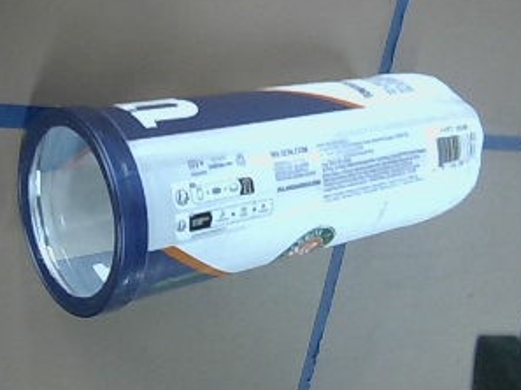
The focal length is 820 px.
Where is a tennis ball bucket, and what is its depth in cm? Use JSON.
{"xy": [144, 195], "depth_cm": 27.4}
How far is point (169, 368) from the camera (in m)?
0.407
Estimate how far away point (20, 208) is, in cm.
33.1
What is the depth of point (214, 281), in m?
0.409
